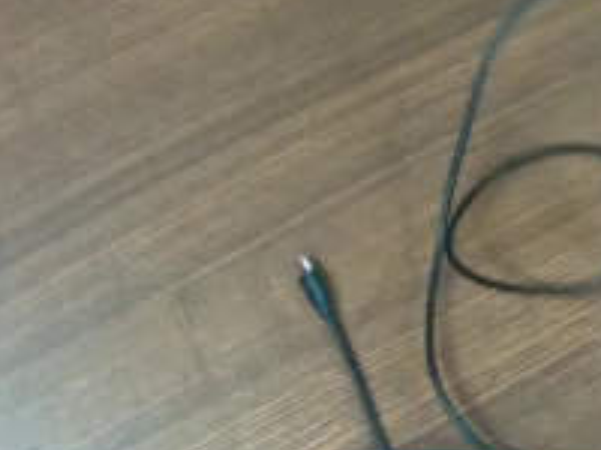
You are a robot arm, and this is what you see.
- Estimate depth: the point at 314,160.
- Maybe 0.443 meters.
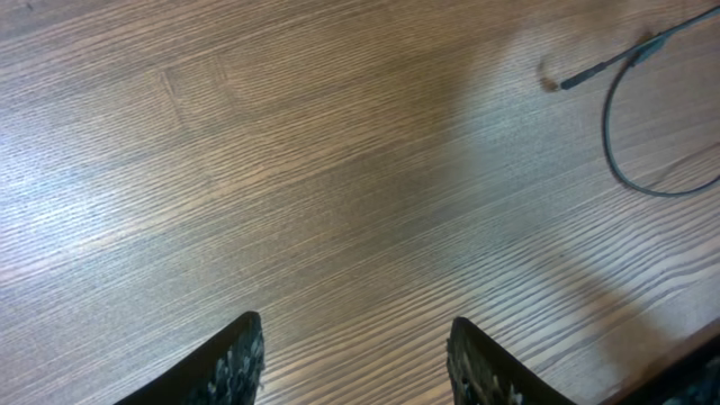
- Estimate depth: the point at 417,170.
- Maybe 0.303 meters.
